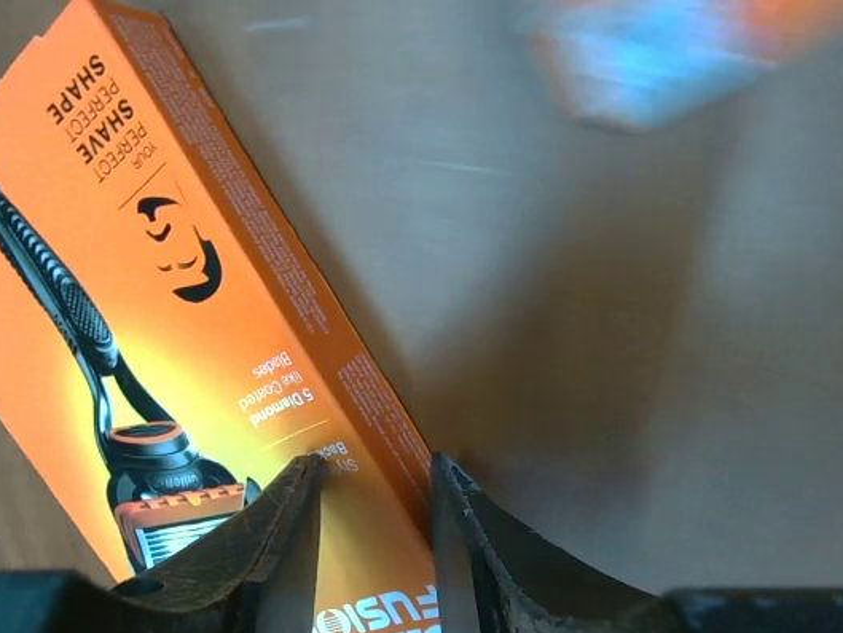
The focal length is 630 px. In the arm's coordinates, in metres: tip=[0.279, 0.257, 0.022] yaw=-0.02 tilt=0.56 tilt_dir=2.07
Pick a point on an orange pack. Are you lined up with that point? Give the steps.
Orange pack: pixel (101, 254)
Going straight down, the gripper lands at: (378, 468)
Offset right in the image ≈ -0.063 m
Offset up in the image ≈ 0.049 m
Image right, in the arm's axes = (cos(yaw), sin(yaw)) = (cos(-0.02), sin(-0.02)) = (1.000, -0.020)
Image up, in the arm's axes = (-sin(yaw), cos(yaw)) = (0.020, 1.000)
Move = offset right × image right + offset up × image up = -0.063 × (1.000, -0.020) + 0.049 × (0.020, 1.000) = (-0.062, 0.050) m
Target = tip + move = (0.279, 0.257) + (-0.062, 0.050) = (0.217, 0.307) m
Length of the move = √((-0.062)² + 0.050²) = 0.080 m
Lined up (within 0.02 m)? 0.080 ≥ 0.02, so no
